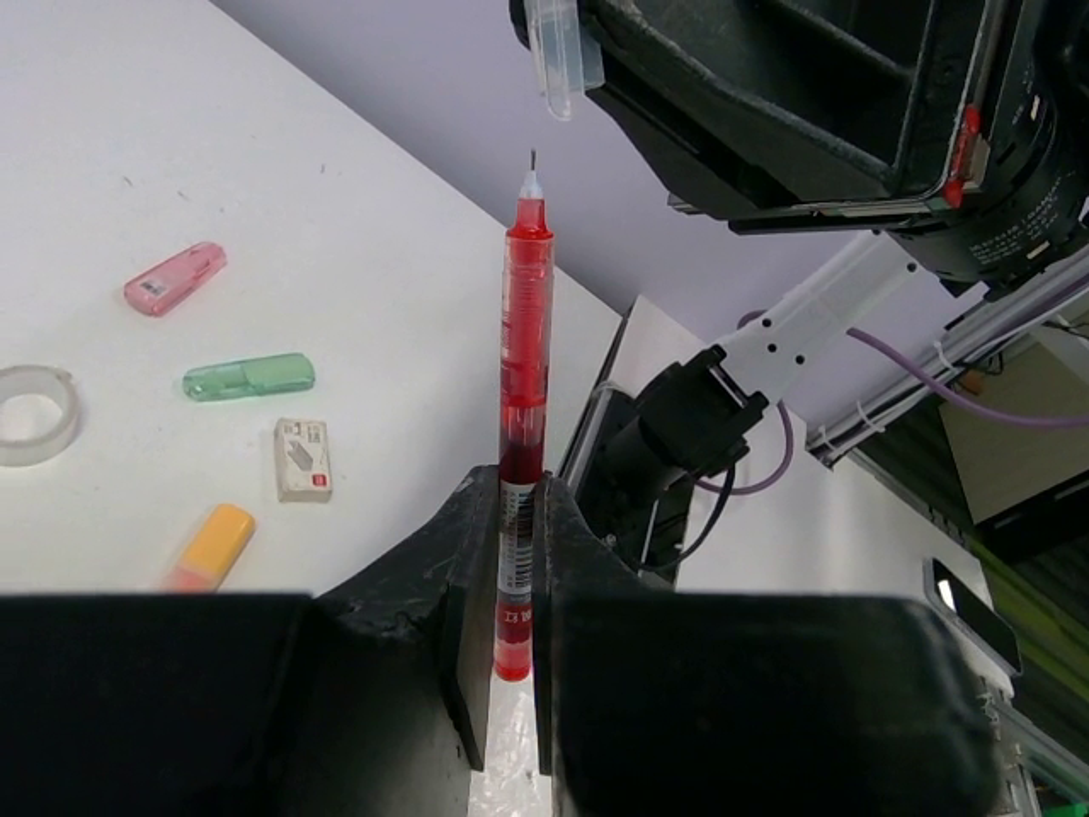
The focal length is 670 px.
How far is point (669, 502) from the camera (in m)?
0.61
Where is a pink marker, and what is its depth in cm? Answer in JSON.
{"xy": [157, 290], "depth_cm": 43.9}
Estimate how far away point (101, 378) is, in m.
0.40
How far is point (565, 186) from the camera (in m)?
0.75
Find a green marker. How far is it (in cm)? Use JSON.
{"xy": [281, 373], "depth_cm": 45.5}
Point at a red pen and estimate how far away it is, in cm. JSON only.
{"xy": [528, 273], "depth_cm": 12.2}
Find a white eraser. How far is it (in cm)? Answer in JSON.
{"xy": [303, 475], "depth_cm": 41.6}
